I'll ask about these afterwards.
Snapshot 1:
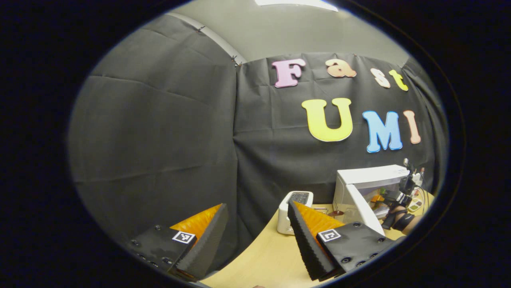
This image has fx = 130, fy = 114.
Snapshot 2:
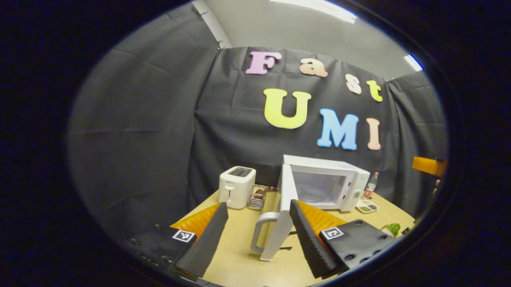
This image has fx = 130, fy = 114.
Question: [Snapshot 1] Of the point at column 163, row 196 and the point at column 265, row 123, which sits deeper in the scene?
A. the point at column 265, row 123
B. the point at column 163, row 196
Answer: A. the point at column 265, row 123

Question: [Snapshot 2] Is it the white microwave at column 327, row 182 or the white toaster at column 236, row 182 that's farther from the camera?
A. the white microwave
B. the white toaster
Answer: A. the white microwave

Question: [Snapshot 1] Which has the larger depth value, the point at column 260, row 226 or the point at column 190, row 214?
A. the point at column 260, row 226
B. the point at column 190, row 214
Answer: A. the point at column 260, row 226

